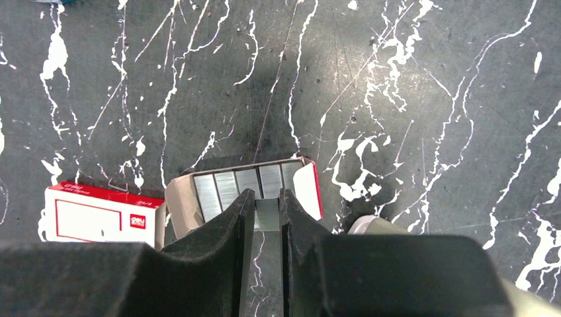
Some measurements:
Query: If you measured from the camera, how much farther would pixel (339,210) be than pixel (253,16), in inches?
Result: 1.1 inches
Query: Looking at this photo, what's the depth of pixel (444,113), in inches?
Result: 6.3 inches
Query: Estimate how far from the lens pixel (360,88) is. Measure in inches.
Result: 6.3 inches
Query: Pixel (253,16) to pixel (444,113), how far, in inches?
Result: 4.6 inches
